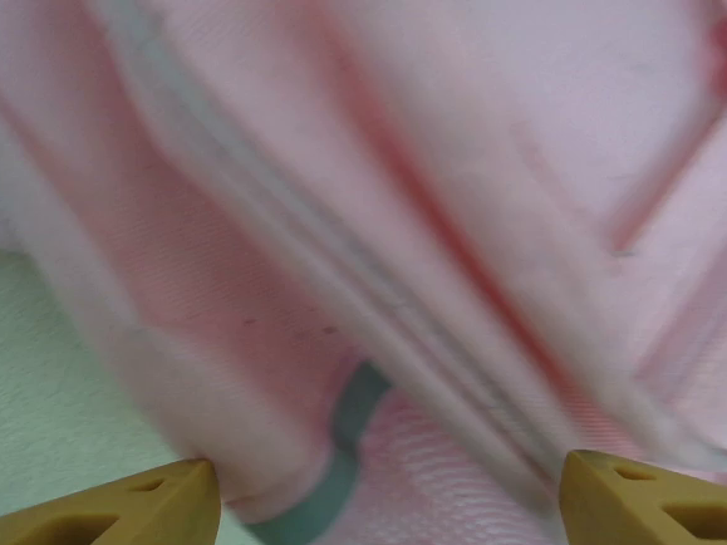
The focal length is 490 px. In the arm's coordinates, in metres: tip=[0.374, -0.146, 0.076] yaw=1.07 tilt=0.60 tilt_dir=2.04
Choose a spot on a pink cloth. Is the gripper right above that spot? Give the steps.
Pink cloth: at (264, 269)
Spot straight below the gripper: (364, 459)
Offset right in the picture ≈ -0.022 m
Offset up in the picture ≈ 0.039 m
Picture right, in the arm's axes = (cos(yaw), sin(yaw)) = (cos(1.07), sin(1.07)) = (0.480, 0.877)
Picture up, in the arm's axes = (-sin(yaw), cos(yaw)) = (-0.877, 0.480)
Move = offset right × picture right + offset up × picture up = -0.022 × (0.480, 0.877) + 0.039 × (-0.877, 0.480) = (-0.045, -0.001) m
Goal = tip + move = (0.374, -0.146) + (-0.045, -0.001) = (0.329, -0.147) m
Length of the move = √((-0.045)² + (-0.001)²) = 0.045 m
Lined up (within 0.02 m)? 0.045 ≥ 0.02, so no
